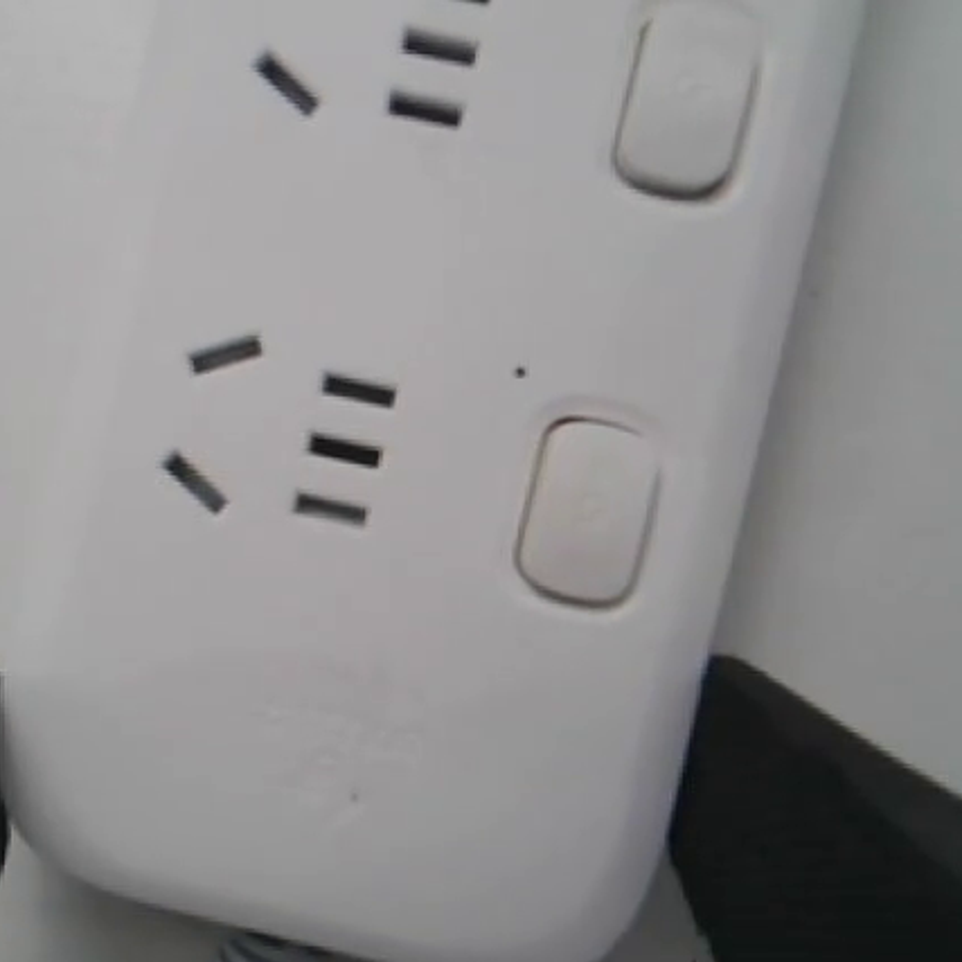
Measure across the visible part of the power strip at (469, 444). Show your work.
True size ≈ 6.5 cm
Opposite edges: (99, 355), (739, 509)
Size in pixels = sqrt((739 - 99)^2 + (509 - 355)^2) = 658 px
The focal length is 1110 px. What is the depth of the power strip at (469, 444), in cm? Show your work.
Distance from the camera = focal length * true size / size in pixels = 1110 * 6.5 / 658 = 11.0 cm
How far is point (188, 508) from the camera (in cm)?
10.9
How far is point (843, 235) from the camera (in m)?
0.143
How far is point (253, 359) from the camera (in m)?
0.109
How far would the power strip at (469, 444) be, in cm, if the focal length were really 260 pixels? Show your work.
Distance from the camera = focal length * true size / size in pixels = 260 * 6.5 / 658 = 2.6 cm
